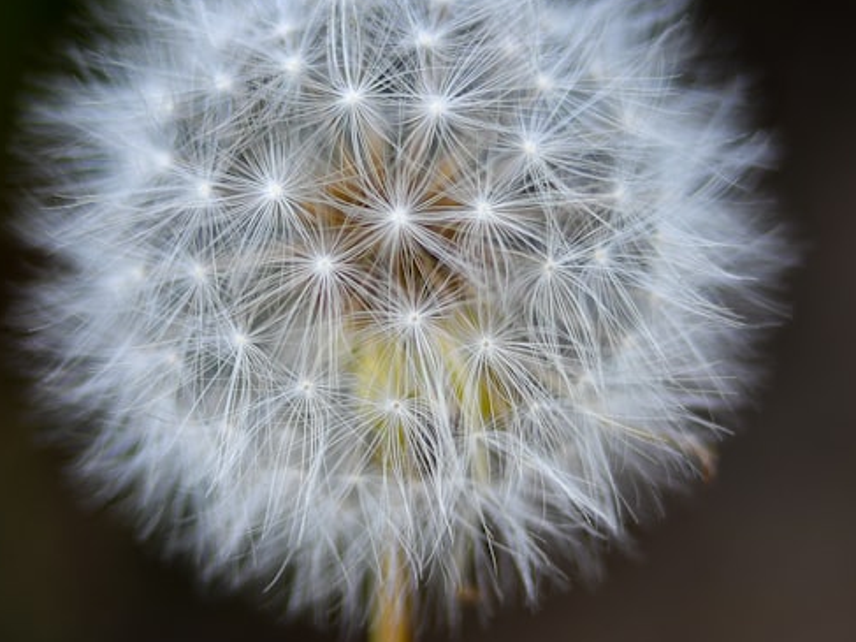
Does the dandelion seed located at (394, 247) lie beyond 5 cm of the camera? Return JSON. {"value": true}
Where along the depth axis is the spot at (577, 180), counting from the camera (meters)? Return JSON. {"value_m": 0.090}
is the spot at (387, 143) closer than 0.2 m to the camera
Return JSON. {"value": true}
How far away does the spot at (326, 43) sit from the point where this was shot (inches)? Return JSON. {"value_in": 3.5}
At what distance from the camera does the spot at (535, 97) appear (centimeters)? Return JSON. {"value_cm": 9.0}
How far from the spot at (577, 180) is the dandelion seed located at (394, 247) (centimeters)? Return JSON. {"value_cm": 1.2}
